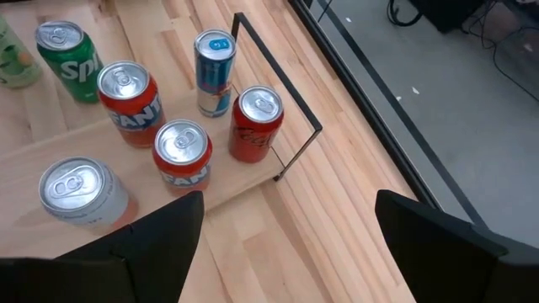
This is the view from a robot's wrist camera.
(1) I'm about to grab the slim blue-and-silver can at column 214, row 41. How wide is it? Use mm. Digits only.
Solution: 49
(2) gripper aperture needed for the red can at column 257, row 108? Use mm. Digits only.
Solution: 61
(3) Could you tell me how long the slim blue-and-silver can at column 214, row 41 is in the real world? Use mm. Digits only.
Solution: 84
(4) Say the depth of the red can at column 257, row 108. Use mm. Digits only.
Solution: 331
(5) I'd like to know which is nearer the camera: the slim blue-and-silver can at column 214, row 41 or the silver-topped can at column 182, row 150.
Solution: silver-topped can
